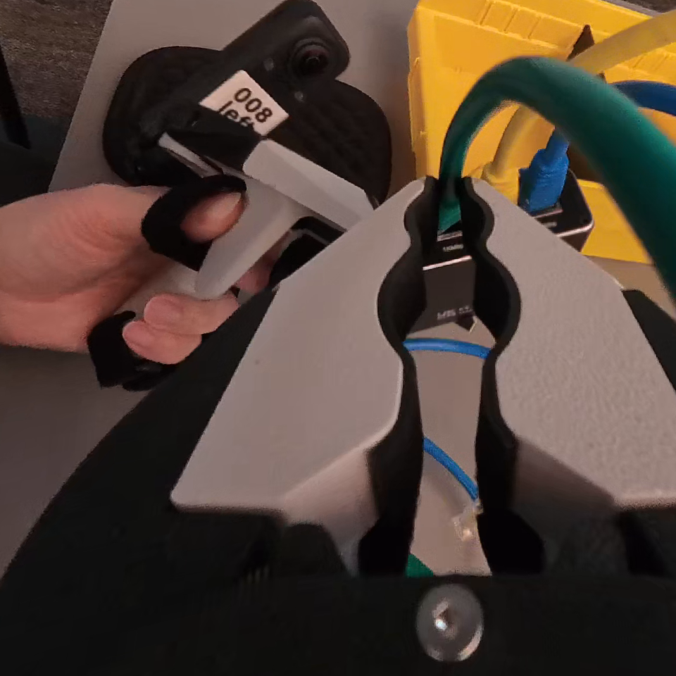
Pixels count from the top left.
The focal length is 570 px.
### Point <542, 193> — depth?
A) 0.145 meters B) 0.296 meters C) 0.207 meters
A) 0.145 meters

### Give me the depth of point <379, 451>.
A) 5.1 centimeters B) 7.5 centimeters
B) 7.5 centimeters

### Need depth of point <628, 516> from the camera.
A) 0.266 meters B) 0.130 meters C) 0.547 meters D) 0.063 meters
D) 0.063 meters

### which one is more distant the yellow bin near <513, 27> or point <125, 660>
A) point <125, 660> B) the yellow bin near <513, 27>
B) the yellow bin near <513, 27>

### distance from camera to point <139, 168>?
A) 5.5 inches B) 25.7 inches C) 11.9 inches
C) 11.9 inches

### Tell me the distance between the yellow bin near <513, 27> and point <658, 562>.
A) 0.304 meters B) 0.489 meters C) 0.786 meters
B) 0.489 meters

